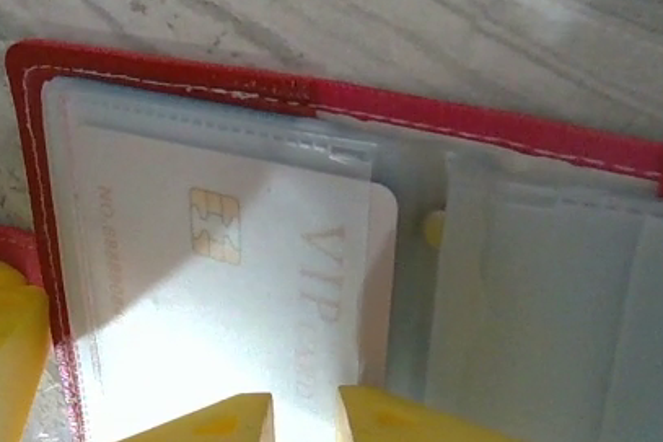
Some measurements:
the pale VIP card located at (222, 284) range from camera:
4 inches
lateral correction for the card holder located at (627, 331):
Right
lateral correction for the pale VIP card:
Left
